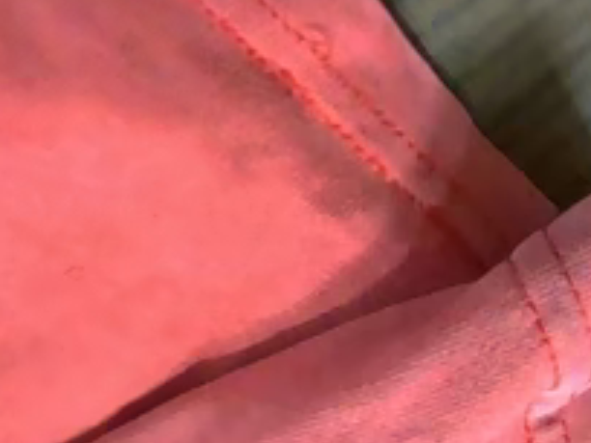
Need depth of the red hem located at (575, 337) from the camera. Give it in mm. Its depth is about 133 mm.
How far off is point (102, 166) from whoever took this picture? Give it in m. Somewhere near 0.141 m.
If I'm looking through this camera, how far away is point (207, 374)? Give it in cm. Looks like 15.6 cm.
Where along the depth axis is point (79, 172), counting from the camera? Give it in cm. 14.2 cm.
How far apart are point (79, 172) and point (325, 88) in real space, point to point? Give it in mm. Somewhere around 38 mm.
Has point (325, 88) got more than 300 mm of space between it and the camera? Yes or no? No
